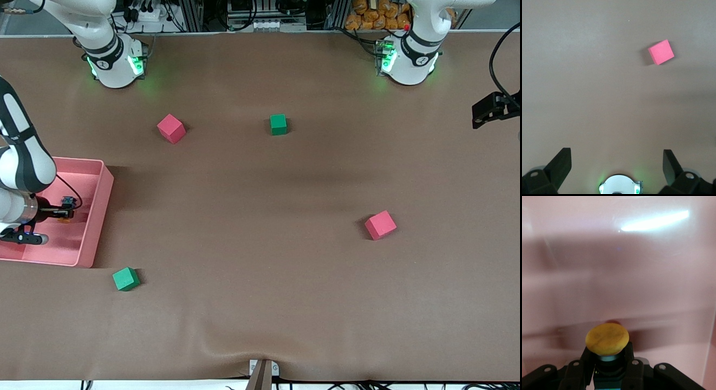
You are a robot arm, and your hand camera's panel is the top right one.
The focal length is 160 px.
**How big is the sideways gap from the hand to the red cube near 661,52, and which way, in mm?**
Around 119 mm right.

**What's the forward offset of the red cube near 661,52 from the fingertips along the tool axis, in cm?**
That'd be 34.7 cm.

